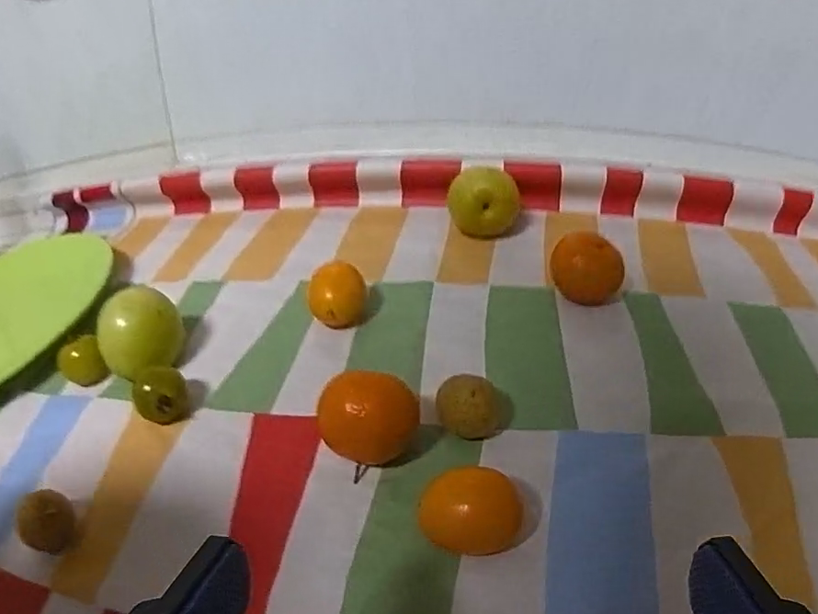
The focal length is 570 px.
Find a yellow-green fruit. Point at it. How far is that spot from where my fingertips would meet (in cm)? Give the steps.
Where the fingertips would meet: at (473, 532), depth: about 12.9 cm
Yellow-green fruit: at (469, 403), depth: about 22.8 cm
Ahead = object depth - fingertip depth = 22.8 - 12.9 = 9.9 cm
Right of the fingertips: about -0.1 cm
Down from the fingertips: about -2.5 cm
Distance = sqrt(ahead^2 + right^2 + down^2) = sqrt(9.9^2 + (-0.1)^2 + (-2.5)^2) = 10.2 cm
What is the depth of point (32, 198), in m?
0.425
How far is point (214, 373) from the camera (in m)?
0.274
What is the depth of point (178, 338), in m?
0.270
